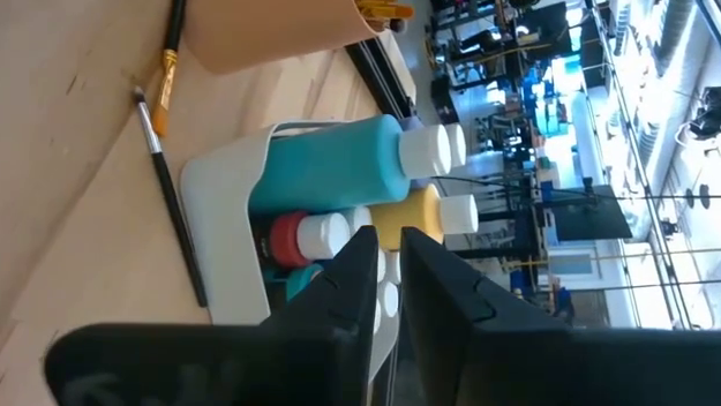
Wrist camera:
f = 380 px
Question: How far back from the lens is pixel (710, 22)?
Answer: about 133.1 in

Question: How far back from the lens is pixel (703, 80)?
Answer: about 140.4 in

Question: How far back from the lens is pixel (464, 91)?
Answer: about 178.5 in

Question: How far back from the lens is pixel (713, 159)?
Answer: about 133.0 in

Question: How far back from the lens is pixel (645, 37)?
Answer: about 161.7 in

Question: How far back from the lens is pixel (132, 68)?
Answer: about 8.7 in

